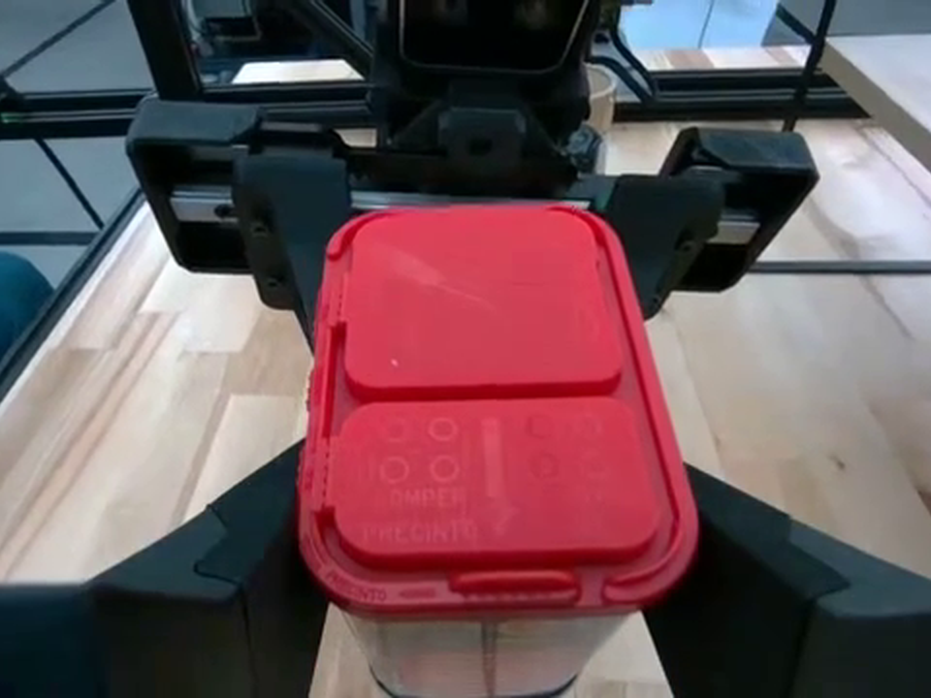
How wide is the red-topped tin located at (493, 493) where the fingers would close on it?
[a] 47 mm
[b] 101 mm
[a] 47 mm
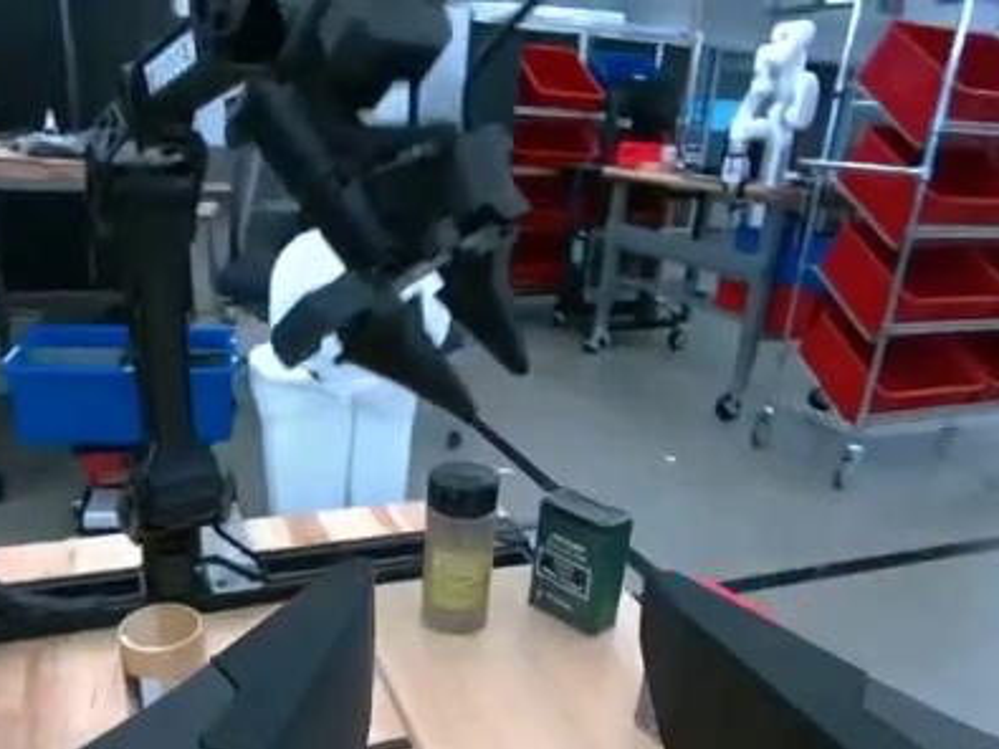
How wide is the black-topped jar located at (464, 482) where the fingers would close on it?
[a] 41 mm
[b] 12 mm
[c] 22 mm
[a] 41 mm
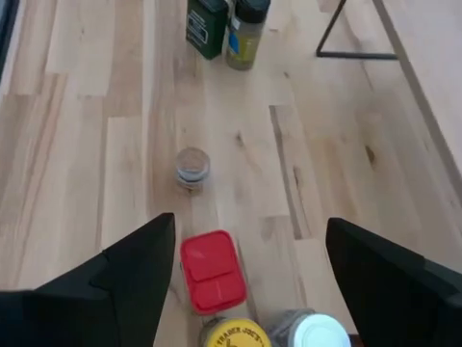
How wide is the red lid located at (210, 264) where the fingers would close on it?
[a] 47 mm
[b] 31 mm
[a] 47 mm
